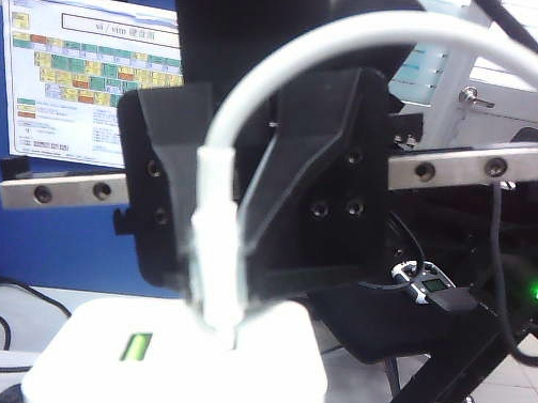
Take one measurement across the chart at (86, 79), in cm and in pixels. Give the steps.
Actual span ~ 20.0 cm
Edge pixels: (75, 162), (97, 10)
Apparent span = sqrt((97 - 75)**2 + (162 - 10)**2) = 154 px
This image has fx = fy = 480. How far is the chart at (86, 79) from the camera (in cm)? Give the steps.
Depth = focal length * actual span / apparent span = 480 * 20.0 / 154 = 62.3 cm
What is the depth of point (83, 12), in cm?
58.2
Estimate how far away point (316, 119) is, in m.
0.125
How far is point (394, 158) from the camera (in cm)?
14.8
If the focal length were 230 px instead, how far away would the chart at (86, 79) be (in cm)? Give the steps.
Depth = focal length * actual span / apparent span = 230 * 20.0 / 154 = 29.9 cm
